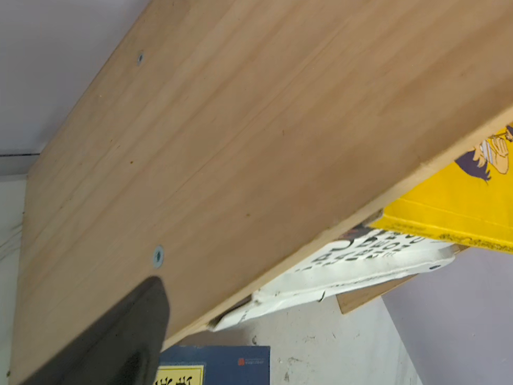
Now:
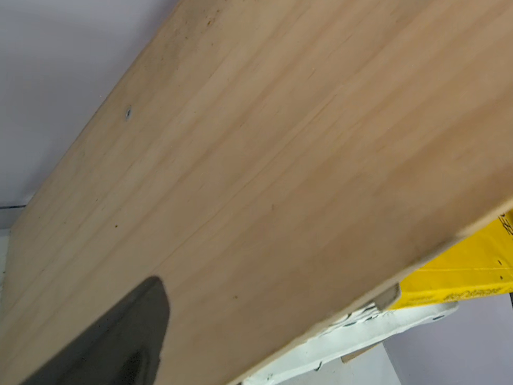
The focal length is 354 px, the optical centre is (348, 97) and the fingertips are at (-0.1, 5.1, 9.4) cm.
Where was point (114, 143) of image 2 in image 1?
[131, 89]
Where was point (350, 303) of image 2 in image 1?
[356, 210]
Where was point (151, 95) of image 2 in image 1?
[162, 39]
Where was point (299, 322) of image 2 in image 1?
[307, 231]
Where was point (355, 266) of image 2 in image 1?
[360, 178]
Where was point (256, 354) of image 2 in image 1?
[267, 261]
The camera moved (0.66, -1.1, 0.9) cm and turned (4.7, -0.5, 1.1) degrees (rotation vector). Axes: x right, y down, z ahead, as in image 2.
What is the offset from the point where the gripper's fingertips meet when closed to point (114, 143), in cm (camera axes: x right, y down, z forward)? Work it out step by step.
Same point in image 1: (131, 89)
Lens distortion: small, but non-square pixels can throw off triangulation
Depth ≈ 22.2 cm
Right of the camera ≈ -14.7 cm
Down from the camera ≈ 2.7 cm
From the fingertips = (right, down, depth) − fingertips = (-14.7, 2.7, 22.2) − (-0.1, 5.1, 9.4) = (-14.6, -2.4, 12.8) cm
Would the fingertips close on that exact spot? no
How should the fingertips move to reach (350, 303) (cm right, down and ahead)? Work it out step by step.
Same point in image 1: (356, 210)
Lens distortion: small, but non-square pixels can throw off triangulation
Depth ≈ 11.7 cm
Right of the camera ≈ 0.1 cm
Down from the camera ≈ 6.4 cm
From the fingertips = (right, down, depth) − fingertips = (0.1, 6.4, 11.7) − (-0.1, 5.1, 9.4) = (0.2, 1.3, 2.3) cm
Would the fingertips close on that exact spot? no
